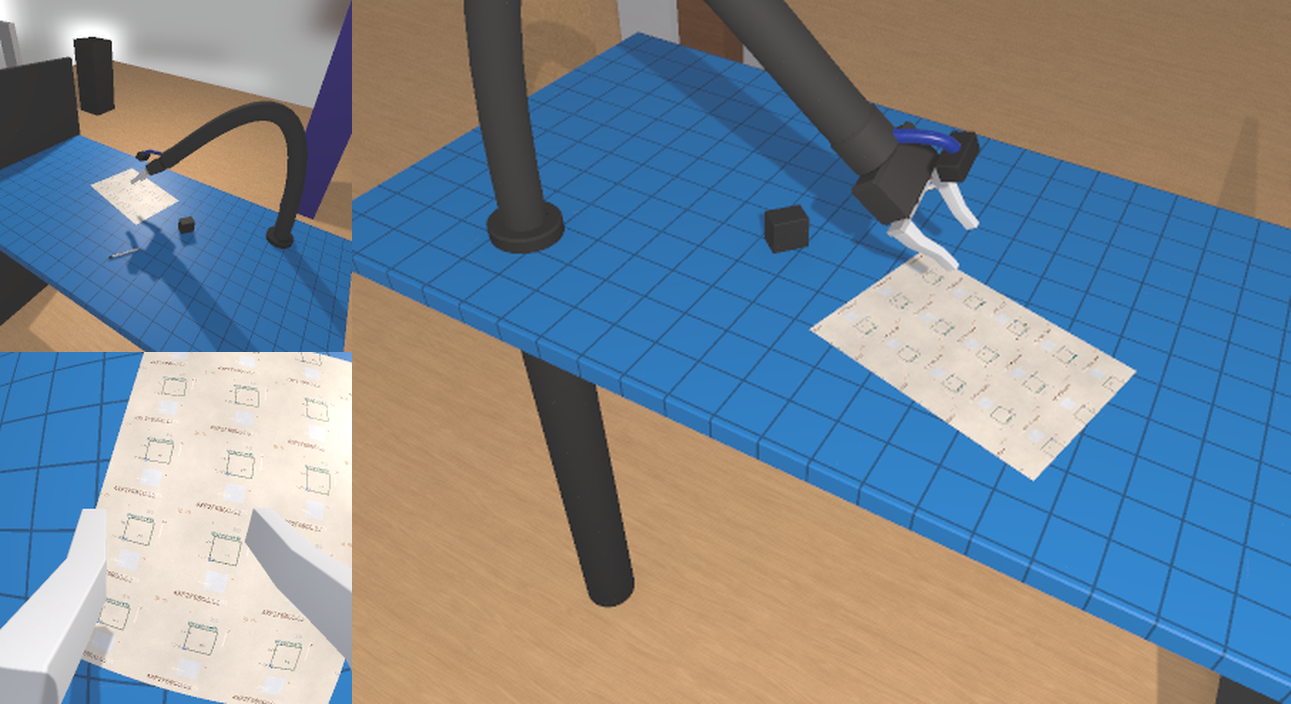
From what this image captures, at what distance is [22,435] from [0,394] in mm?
76

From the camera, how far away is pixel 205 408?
21.2cm

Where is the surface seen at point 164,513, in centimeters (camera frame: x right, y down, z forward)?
(-0.8, -1.0, 19.9)

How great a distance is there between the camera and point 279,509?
0.193 meters

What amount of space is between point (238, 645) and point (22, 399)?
0.291 metres

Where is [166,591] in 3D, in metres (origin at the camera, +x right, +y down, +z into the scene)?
(-0.006, 0.043, 0.190)

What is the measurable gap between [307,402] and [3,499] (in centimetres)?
27.6

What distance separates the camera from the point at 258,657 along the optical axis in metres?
0.176

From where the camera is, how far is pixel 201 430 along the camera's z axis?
209 millimetres

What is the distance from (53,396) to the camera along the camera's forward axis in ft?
0.751

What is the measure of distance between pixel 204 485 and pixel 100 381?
13.8 cm

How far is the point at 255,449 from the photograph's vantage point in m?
0.202

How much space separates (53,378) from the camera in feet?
0.767

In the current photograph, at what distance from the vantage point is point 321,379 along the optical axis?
20.9 centimetres

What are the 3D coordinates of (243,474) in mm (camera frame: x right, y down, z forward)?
(50, -38, 200)

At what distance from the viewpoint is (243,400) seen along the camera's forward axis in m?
0.211
